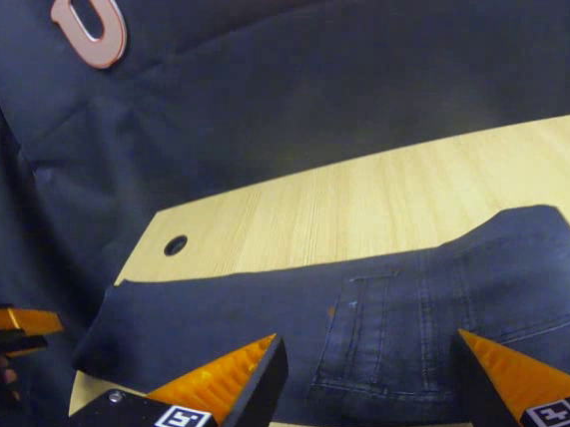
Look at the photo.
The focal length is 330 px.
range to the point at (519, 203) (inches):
12.5
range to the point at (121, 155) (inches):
26.0
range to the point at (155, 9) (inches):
15.5
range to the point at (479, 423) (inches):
3.2
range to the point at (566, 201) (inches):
10.9
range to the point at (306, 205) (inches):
20.3
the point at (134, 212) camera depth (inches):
31.7
